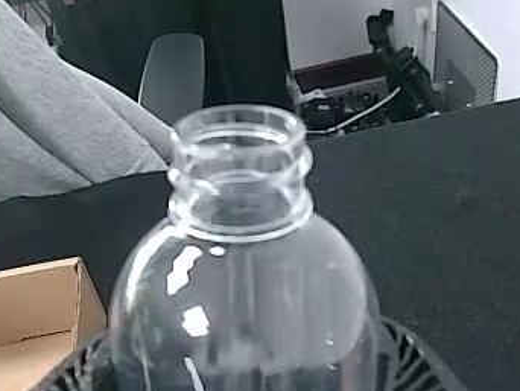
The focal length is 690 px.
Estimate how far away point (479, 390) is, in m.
0.317
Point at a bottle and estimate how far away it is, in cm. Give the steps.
Location: (247, 329)
Endpoints: (111, 350), (377, 350)
Span in pixels = 377 - 111 = 266 px
Real span ~ 4.3 cm
Depth = focal length * real span / span in pixels = 690 * 4.3 / 266 = 11.2 cm
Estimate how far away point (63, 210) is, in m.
0.478
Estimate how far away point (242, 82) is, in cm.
100.3
